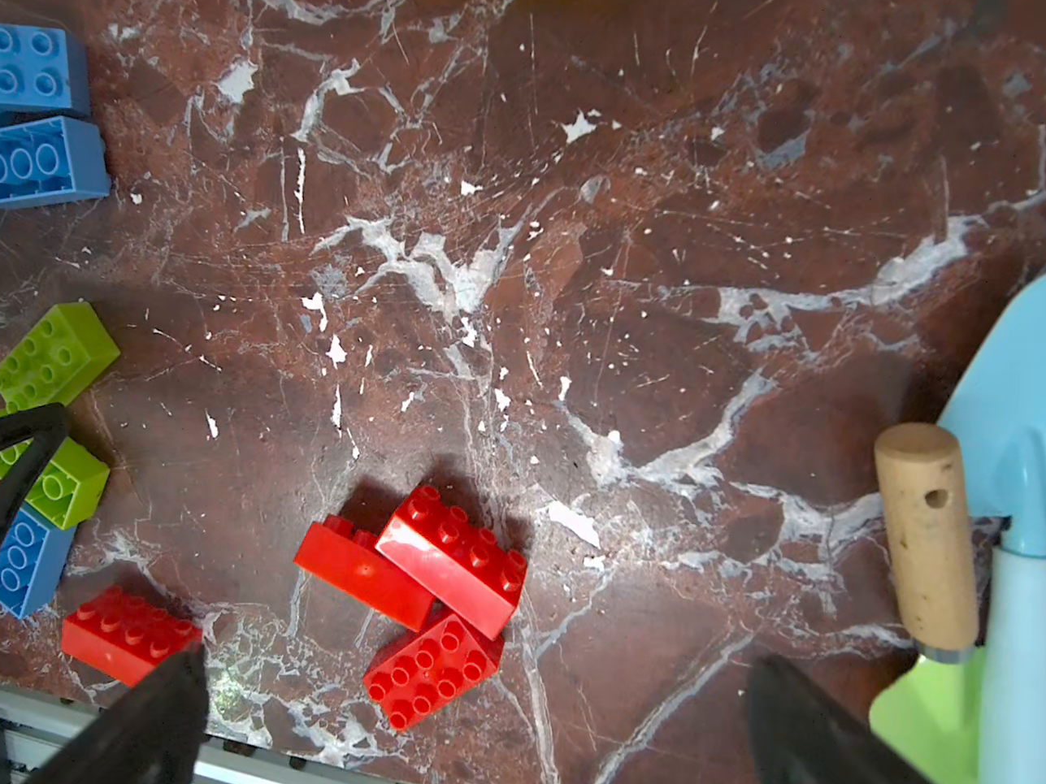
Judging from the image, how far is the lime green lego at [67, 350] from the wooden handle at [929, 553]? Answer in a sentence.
Taking depth into account, the lime green lego at [67, 350] and the wooden handle at [929, 553] are 37.7 cm apart.

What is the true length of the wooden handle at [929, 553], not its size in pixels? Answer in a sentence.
The object referred to as the wooden handle at [929, 553] is roughly 8.1 cm long.

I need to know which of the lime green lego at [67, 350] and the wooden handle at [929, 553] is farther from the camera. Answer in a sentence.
Checking the lime green lego at [67, 350] against the wooden handle at [929, 553], the farther from the camera turns out to be the lime green lego.

